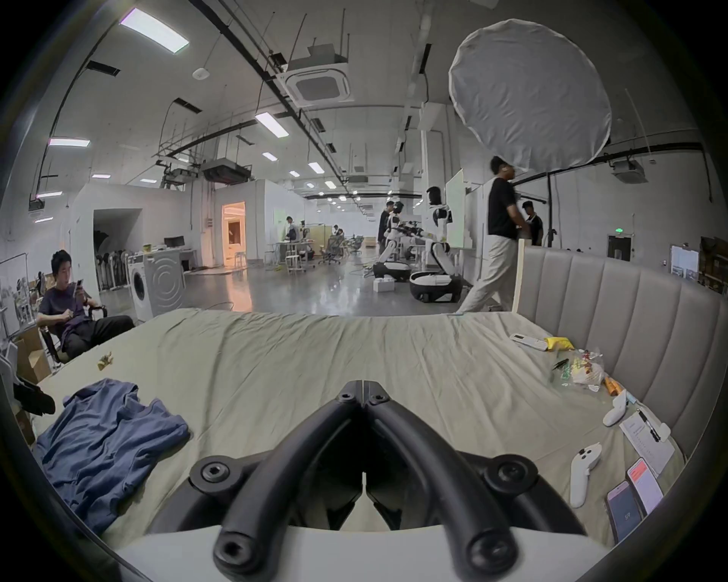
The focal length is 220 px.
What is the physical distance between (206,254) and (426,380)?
312.95 inches

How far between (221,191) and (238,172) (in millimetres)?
1174

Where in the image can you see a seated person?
[71, 311]

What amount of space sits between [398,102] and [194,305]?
22.148 feet

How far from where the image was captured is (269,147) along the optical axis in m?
5.885

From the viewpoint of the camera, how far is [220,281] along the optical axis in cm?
447.9

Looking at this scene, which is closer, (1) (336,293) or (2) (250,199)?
(1) (336,293)

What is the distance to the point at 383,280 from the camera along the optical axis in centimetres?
345.6

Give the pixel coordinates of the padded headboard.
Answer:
[615, 313]

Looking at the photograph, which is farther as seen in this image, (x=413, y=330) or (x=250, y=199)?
(x=250, y=199)

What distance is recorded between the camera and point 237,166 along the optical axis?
5433mm

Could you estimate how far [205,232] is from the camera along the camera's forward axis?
5916 millimetres

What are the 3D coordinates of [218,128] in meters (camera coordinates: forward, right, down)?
(3.823, -3.971, -4.428)

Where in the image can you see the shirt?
[105,437]

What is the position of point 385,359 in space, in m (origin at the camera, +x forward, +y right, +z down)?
(0.616, 0.063, 0.201)

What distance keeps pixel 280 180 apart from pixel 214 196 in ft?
8.413

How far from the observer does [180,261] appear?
205.4cm

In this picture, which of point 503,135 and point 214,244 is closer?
point 503,135

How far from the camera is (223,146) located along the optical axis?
16.486ft

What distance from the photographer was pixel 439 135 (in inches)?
194.93
